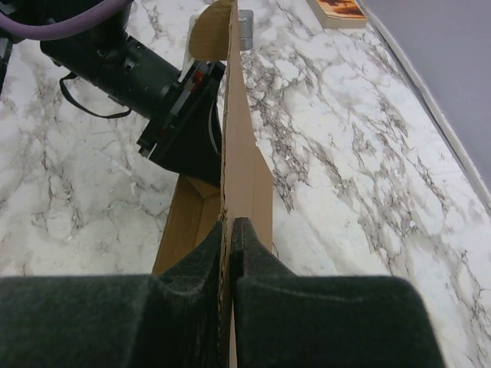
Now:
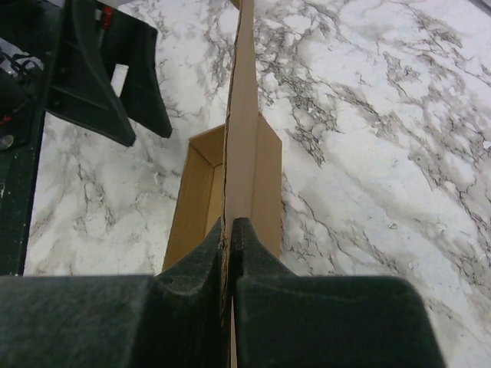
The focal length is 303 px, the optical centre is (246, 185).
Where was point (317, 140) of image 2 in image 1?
[289, 188]
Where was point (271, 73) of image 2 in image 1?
[258, 112]
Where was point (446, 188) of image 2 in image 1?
[380, 254]
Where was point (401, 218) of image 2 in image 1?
[345, 272]
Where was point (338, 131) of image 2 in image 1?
[308, 184]
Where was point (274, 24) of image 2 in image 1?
[266, 62]
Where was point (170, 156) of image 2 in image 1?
[151, 169]
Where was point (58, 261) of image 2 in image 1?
[9, 258]
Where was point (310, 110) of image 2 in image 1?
[287, 157]
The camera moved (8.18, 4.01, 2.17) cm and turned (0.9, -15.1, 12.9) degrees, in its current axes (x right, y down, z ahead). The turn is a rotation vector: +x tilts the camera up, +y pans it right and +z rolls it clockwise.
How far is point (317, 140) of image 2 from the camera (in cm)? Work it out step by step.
In image 1: (289, 188)
Lens distortion: small
With the camera's turn undone = (289, 188) rotated by (-0.9, 15.1, -12.9) degrees = (375, 173)
Shift in x = 375 - 317 = 58 px
Pixels from centre = 375 - 246 = 129 px
Depth = (focal length × move right - pixels from centre × move ahead) / shift = (303 × 8.18 - 129 × 2.17) / 58 = (2478.54 - 279.93) / 58 = 2198.61 / 58 = 37.9 cm
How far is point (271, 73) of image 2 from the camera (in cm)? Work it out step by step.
In image 1: (258, 112)
Lens distortion: small
With the camera's turn undone = (258, 112) rotated by (-0.9, 15.1, -12.9) degrees = (323, 104)
Shift in x = 323 - 271 = 52 px
Pixels from centre = 323 - 246 = 77 px
Depth = (focal length × move right - pixels from centre × move ahead) / shift = (303 × 8.18 - 77 × 2.17) / 52 = (2478.54 - 167.09) / 52 = 2311.45 / 52 = 44.5 cm
